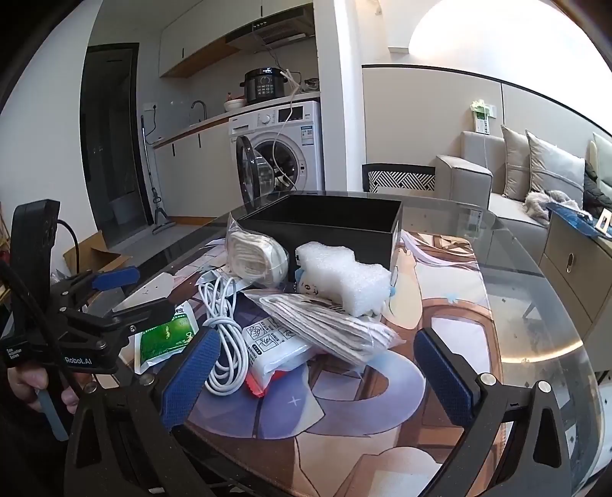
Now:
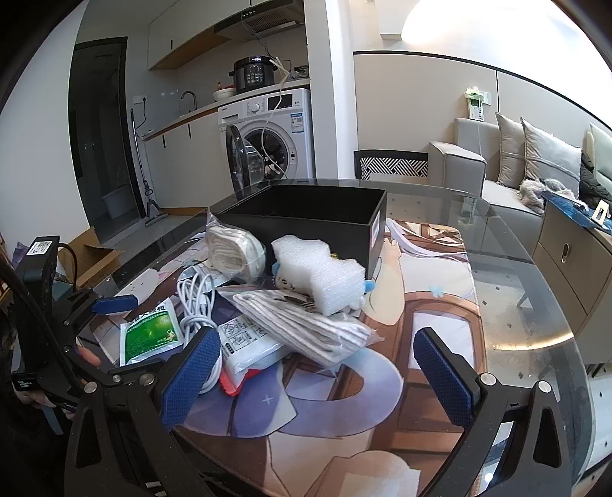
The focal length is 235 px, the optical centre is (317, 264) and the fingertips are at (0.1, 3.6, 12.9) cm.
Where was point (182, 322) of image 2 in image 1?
[205, 324]
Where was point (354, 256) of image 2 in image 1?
[379, 262]
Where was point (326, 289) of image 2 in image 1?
[356, 291]
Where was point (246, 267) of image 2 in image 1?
[270, 272]
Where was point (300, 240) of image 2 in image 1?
[325, 246]
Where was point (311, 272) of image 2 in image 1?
[341, 275]
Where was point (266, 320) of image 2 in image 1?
[294, 322]
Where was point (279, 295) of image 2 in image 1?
[304, 298]
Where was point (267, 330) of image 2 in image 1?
[295, 332]
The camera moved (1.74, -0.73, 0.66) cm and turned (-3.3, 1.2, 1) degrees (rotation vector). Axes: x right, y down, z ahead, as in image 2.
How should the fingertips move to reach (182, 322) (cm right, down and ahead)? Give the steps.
Same point in image 1: (205, 324)
Lens distortion: too large to triangulate
Depth by eye ≈ 16.8 cm
Right of the camera ≈ -11.2 cm
Down from the camera ≈ 4.8 cm
Offset = (right, down, depth) - fingertips = (-11.2, 4.8, 16.8) - (0.1, 3.6, 12.9) = (-11.3, 1.2, 3.9) cm
Is that point where the fingertips would close? no
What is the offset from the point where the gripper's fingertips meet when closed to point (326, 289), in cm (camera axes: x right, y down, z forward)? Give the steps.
Same point in image 1: (356, 291)
Lens distortion: small
With the camera's turn undone = (356, 291) rotated by (3.3, -1.2, -1) degrees = (351, 277)
Disparity in x = 351 - 326 = 25 px
Pixels from centre = 351 - 317 = 34 px
Depth = (focal length · move right - pixels from centre · move ahead) / disparity = (235 · 1.74 - 34 · 0.66) / 25 = (408.9 - 22.44) / 25 = 386.46 / 25 = 15.5 cm
Right of the camera = (x - centre x) · depth / focal length = (326 - 317) · 15.5 / 235 = 0.6 cm
Down from the camera = (y - centre y) · depth / focal length = (289 - 264) · 15.5 / 235 = 1.6 cm
Offset = (right, down, depth) - fingertips = (0.6, 1.6, 15.5) - (0.1, 3.6, 12.9) = (0.5, -2.0, 2.6) cm
Is that point where the fingertips would close? no
